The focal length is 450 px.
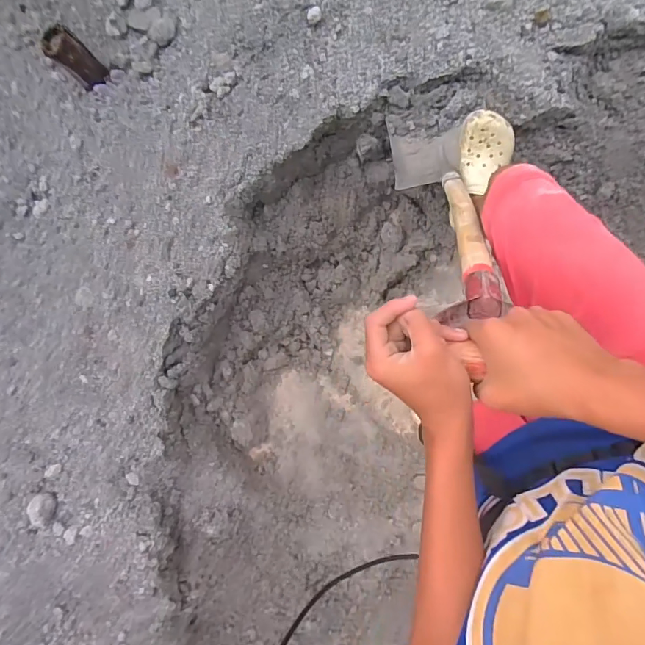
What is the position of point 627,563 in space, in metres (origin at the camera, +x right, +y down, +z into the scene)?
(0.157, 0.125, 0.232)

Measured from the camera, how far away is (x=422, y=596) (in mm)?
346

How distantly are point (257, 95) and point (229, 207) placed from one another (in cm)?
30.4

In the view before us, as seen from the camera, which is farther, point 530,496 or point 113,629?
point 113,629

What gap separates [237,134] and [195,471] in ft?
3.06

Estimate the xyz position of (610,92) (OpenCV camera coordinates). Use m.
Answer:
(0.702, -0.560, 1.093)

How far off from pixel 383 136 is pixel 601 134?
1.719 feet

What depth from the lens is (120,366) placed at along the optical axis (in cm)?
129.2

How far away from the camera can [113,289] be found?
4.168 ft

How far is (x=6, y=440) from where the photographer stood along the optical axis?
131.8 centimetres

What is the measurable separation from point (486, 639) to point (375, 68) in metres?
1.20

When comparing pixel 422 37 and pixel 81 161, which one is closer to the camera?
pixel 422 37

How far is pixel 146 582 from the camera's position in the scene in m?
1.17

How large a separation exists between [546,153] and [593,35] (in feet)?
0.89

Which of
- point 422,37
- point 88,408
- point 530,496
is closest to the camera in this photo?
point 530,496

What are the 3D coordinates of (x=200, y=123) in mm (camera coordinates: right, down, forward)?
(-343, -556, 1258)

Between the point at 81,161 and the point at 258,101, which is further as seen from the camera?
the point at 81,161

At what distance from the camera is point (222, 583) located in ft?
4.25

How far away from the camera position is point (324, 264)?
4.434ft

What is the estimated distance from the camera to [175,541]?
1222 mm

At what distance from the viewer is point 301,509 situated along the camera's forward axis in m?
1.29

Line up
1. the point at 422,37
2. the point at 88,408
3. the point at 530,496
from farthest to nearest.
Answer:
the point at 88,408, the point at 422,37, the point at 530,496

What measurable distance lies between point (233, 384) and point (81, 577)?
0.68 meters
